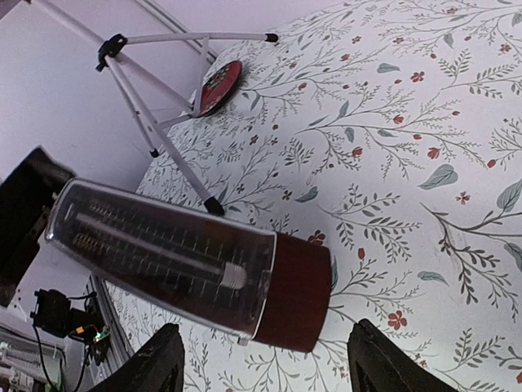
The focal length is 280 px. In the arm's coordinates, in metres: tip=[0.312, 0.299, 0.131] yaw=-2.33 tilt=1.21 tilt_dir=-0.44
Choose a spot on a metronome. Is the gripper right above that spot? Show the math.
Metronome: at (187, 265)
Spot straight below the gripper: (376, 345)
Offset right in the image ≈ -0.060 m
Offset up in the image ≈ 0.046 m
Image right, in the arm's axes = (cos(yaw), sin(yaw)) = (cos(-2.33), sin(-2.33)) = (-0.688, -0.725)
Image up, in the arm's axes = (-sin(yaw), cos(yaw)) = (0.725, -0.688)
Move = offset right * image right + offset up * image up = -0.060 * (-0.688, -0.725) + 0.046 * (0.725, -0.688) = (0.075, 0.012) m
New position = tip + move = (0.312, 0.299) + (0.075, 0.012) = (0.387, 0.311) m
Length of the move = sqrt(0.075^2 + 0.012^2) = 0.076 m
Lined up (within 0.02 m)? 0.076 >= 0.02, so no
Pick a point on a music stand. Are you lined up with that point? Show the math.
Music stand: at (163, 137)
Spot straight below the gripper: (376, 345)
Offset right in the image ≈ -0.183 m
Offset up in the image ≈ 0.262 m
Image right, in the arm's axes = (cos(yaw), sin(yaw)) = (cos(-2.33), sin(-2.33)) = (-0.688, -0.725)
Image up, in the arm's axes = (-sin(yaw), cos(yaw)) = (0.725, -0.688)
Move = offset right * image right + offset up * image up = -0.183 * (-0.688, -0.725) + 0.262 * (0.725, -0.688) = (0.316, -0.048) m
New position = tip + move = (0.312, 0.299) + (0.316, -0.048) = (0.628, 0.251) m
Length of the move = sqrt(0.316^2 + (-0.048)^2) = 0.320 m
Lined up (within 0.02 m)? 0.320 >= 0.02, so no
